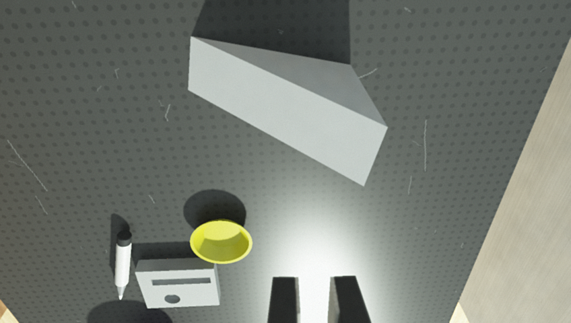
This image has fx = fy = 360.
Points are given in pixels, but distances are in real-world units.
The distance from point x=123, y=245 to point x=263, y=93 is 8.9 inches.
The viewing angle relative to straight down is 35 degrees.
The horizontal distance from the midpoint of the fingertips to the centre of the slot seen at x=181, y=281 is 9.6 inches.
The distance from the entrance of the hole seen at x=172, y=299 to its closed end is 0.2 inches.
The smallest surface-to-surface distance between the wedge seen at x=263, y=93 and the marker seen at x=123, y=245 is 6.7 inches.
